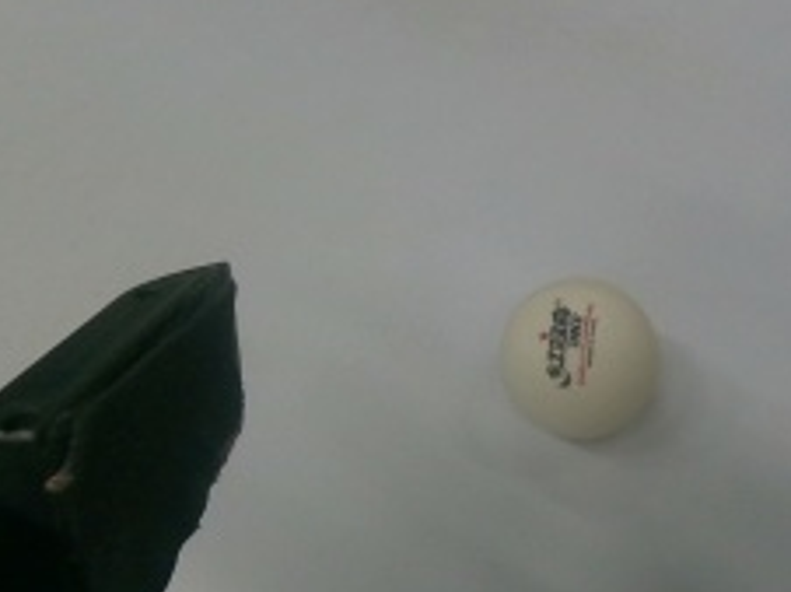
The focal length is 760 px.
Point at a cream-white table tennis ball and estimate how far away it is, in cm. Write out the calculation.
Location: (579, 345)
Opposite edges: (579, 278), (579, 439)
Size in pixels = 439 - 278 = 161 px
Actual size: about 3.9 cm
Depth = focal length * actual size / size in pixels = 760 * 3.9 / 161 = 18.4 cm
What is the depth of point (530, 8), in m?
0.326
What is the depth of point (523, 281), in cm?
23.7
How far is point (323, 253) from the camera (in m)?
0.250
